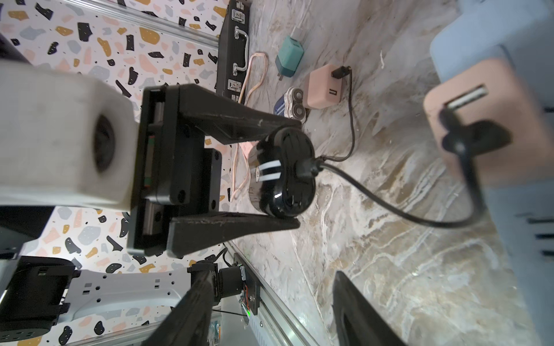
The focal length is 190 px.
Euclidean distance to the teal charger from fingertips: 31.2 centimeters
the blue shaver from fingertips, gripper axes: right by 2.7 centimeters / up by 4.3 centimeters / forward by 23.3 centimeters
